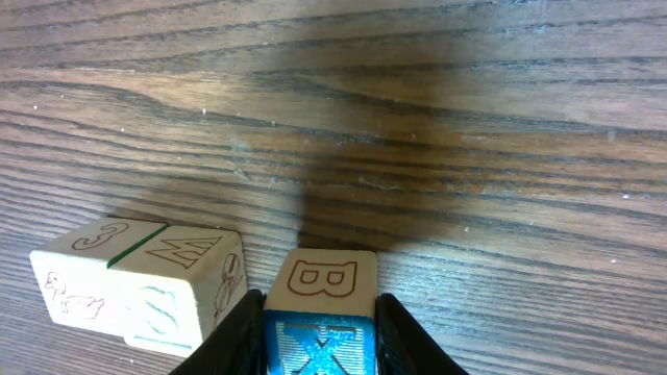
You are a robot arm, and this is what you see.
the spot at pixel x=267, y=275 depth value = 127 mm.
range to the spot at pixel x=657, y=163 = 86 mm.
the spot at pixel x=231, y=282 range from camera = 119 mm.
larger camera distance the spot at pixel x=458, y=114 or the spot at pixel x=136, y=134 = The spot at pixel x=136, y=134.
